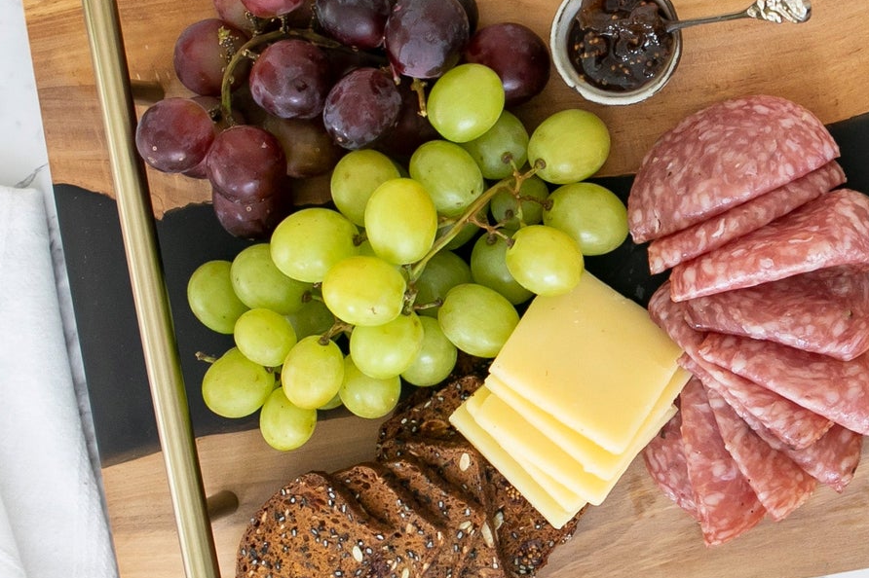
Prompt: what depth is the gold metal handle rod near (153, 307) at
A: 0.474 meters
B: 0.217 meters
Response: A

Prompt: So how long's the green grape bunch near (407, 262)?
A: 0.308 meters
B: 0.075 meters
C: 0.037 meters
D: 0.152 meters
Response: D

